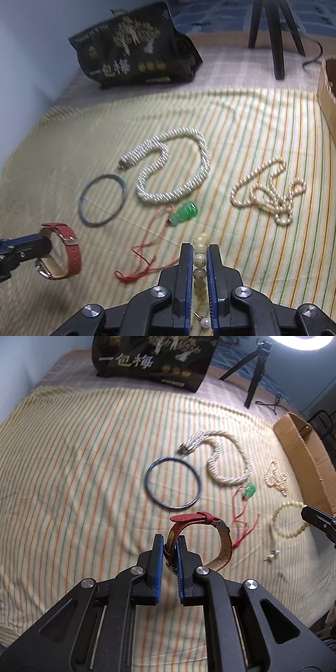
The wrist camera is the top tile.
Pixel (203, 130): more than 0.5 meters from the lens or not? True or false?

False

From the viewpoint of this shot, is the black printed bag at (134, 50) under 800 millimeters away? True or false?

True

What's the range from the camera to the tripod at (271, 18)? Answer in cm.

~24.2 centimeters

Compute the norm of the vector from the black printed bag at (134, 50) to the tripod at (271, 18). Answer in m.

~0.227 meters

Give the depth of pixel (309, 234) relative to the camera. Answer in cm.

~15.0 centimeters

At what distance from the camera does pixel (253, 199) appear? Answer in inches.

~7.3 inches

